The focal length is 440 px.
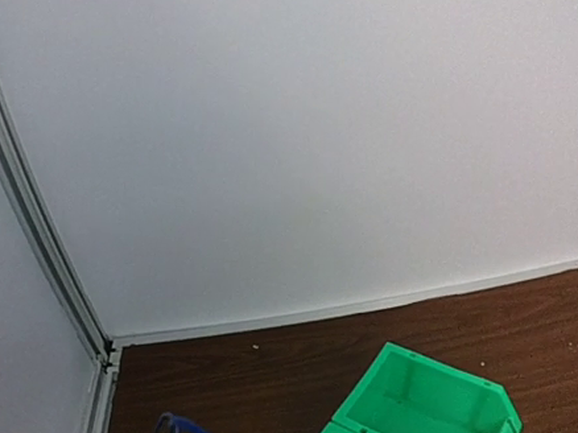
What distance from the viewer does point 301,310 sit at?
2.143ft

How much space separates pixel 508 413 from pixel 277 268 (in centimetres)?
35.5

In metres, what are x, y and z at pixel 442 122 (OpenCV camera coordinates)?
(0.194, -0.120, 0.532)

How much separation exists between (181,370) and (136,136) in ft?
1.041

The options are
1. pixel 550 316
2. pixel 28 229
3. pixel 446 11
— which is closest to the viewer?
pixel 446 11

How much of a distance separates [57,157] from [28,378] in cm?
26.9

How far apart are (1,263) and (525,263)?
76.3cm

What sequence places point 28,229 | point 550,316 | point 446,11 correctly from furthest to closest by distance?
point 550,316, point 28,229, point 446,11

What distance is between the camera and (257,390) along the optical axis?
1.748 feet

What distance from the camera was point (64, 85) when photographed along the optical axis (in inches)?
17.66

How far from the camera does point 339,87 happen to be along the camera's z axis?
1.631 ft

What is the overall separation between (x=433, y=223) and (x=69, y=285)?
20.53 inches

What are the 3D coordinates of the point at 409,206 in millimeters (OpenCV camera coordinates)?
(164, -15, 589)

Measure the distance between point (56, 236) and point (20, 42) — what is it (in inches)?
10.26

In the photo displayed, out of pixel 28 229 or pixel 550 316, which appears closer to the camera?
pixel 28 229

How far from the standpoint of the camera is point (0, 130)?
440 mm

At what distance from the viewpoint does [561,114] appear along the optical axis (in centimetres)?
54.2

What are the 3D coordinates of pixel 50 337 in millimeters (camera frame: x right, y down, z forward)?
(-311, 155, 507)

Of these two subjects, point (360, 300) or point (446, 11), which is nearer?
point (446, 11)

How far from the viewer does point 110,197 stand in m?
0.528

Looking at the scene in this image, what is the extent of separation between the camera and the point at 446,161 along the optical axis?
0.561m

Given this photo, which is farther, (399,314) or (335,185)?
(399,314)

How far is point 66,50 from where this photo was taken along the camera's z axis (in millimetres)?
430
